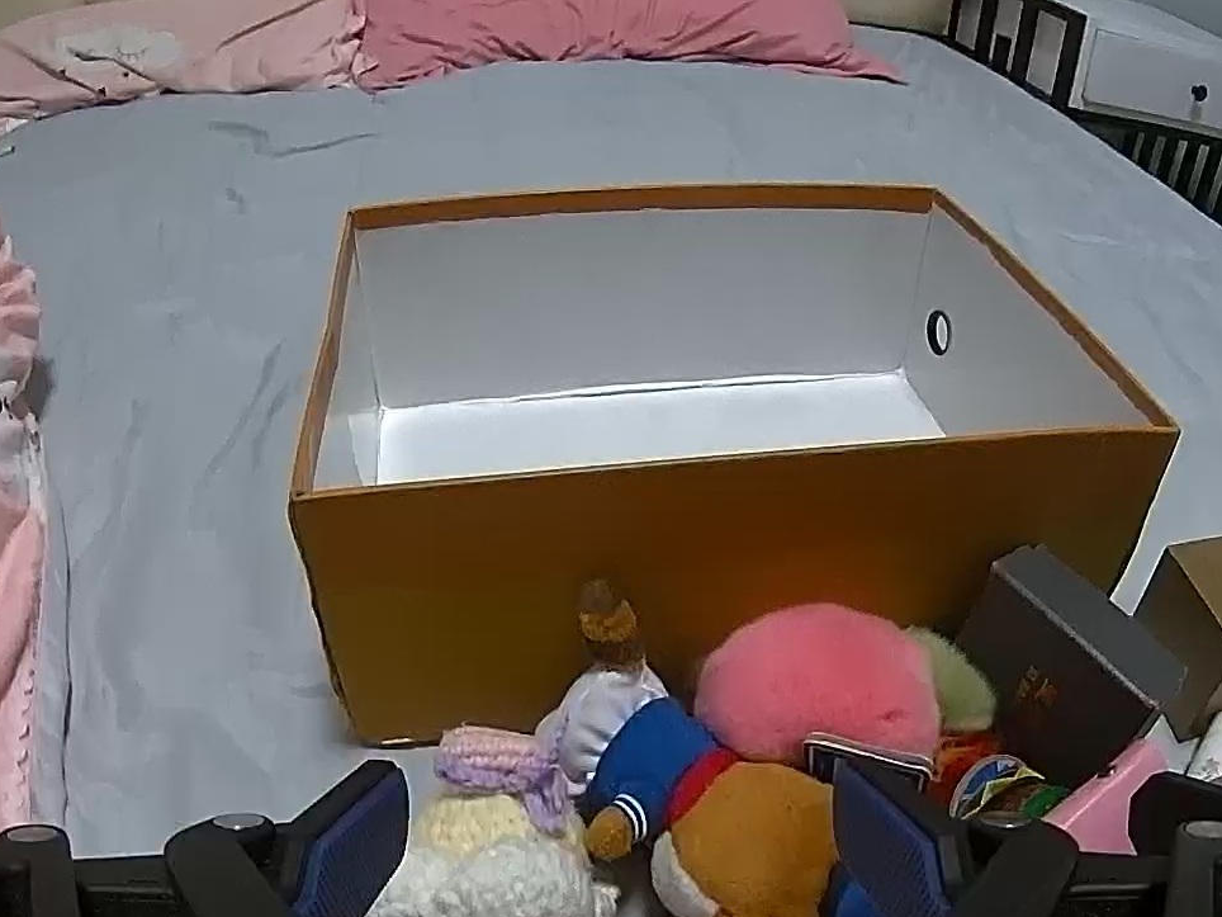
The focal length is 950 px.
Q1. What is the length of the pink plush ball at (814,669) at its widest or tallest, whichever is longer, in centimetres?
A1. roughly 7.3 centimetres

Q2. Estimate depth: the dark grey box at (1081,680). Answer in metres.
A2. roughly 0.273 metres

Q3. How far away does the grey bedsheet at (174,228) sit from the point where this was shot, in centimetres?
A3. roughly 65.1 centimetres

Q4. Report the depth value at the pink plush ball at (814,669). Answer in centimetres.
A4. roughly 27.9 centimetres

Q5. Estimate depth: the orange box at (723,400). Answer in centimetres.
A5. roughly 47.7 centimetres

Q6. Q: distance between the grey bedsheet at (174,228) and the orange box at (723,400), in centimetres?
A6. roughly 46.9 centimetres

